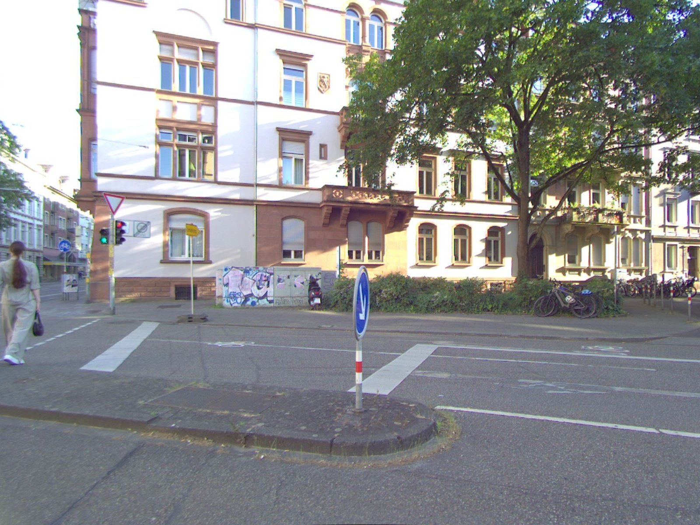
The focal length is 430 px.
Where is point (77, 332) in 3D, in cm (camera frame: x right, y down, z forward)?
(-651, 162, 1058)

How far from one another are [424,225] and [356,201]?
535 cm

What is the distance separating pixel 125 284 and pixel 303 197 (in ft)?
30.8

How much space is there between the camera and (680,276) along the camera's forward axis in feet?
102

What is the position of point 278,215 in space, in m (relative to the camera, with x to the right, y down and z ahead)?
(-3.70, -2.36, 22.50)

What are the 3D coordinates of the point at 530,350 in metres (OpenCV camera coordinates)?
(3.54, 1.65, 8.29)

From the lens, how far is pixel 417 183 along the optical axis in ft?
94.5

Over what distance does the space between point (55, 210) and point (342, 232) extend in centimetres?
6558

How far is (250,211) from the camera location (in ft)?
72.7

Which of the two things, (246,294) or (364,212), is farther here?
(364,212)

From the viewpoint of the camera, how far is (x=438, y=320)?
1289 cm

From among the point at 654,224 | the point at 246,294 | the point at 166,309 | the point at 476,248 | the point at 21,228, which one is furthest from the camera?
the point at 21,228

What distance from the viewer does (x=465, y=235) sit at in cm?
2645

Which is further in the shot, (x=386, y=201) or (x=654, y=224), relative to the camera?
(x=654, y=224)

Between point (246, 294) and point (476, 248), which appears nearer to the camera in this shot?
point (246, 294)

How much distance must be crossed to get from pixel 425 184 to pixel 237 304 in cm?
1516

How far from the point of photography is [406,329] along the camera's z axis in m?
11.7

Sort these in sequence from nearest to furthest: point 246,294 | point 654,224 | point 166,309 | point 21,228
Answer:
point 166,309
point 246,294
point 654,224
point 21,228

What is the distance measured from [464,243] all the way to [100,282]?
1956 centimetres

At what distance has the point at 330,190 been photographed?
73.5 feet

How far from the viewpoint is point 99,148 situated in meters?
20.2

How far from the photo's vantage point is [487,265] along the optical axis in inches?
1049

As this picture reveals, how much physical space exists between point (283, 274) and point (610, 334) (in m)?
12.1
